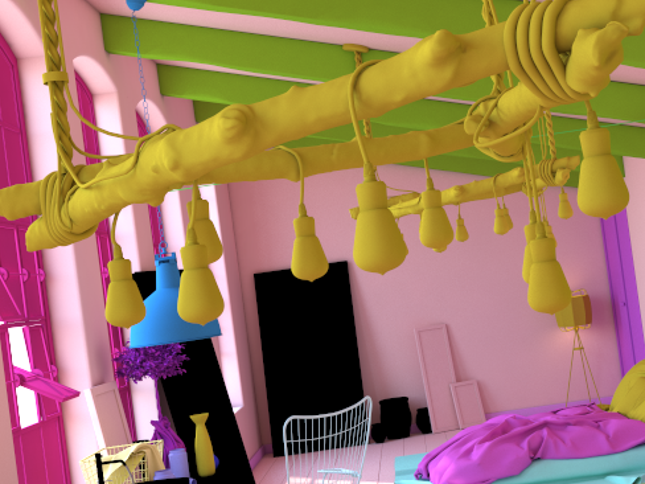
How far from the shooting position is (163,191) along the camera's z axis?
8.92ft

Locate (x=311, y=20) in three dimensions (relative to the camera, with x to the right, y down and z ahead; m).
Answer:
(-0.06, -1.27, 6.78)

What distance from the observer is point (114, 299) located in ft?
9.91

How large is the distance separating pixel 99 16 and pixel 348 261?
6.16 metres

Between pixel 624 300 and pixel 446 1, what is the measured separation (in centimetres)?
746

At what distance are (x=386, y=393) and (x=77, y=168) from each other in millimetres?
11398

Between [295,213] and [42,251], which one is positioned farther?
[295,213]

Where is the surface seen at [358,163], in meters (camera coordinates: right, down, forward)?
(0.10, -0.22, 3.31)

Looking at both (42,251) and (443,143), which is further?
(42,251)

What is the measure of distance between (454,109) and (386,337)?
439 centimetres

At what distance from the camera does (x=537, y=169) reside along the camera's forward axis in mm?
7584

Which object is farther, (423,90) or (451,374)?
(451,374)

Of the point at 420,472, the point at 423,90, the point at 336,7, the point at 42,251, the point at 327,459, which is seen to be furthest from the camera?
the point at 327,459

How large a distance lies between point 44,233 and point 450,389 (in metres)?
11.3

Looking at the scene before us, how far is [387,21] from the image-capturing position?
22.0 ft

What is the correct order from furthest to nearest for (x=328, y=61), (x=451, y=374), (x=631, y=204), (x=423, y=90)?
1. (x=451, y=374)
2. (x=631, y=204)
3. (x=328, y=61)
4. (x=423, y=90)

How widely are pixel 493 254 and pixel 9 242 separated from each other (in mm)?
8404

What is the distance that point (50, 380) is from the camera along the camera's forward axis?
6909mm

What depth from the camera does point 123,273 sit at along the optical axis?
3.04 m

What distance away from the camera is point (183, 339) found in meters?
6.56

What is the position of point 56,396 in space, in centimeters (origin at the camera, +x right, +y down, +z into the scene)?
(-144, 84, 655)

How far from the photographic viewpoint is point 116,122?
30.0 feet

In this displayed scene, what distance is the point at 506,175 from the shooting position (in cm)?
769
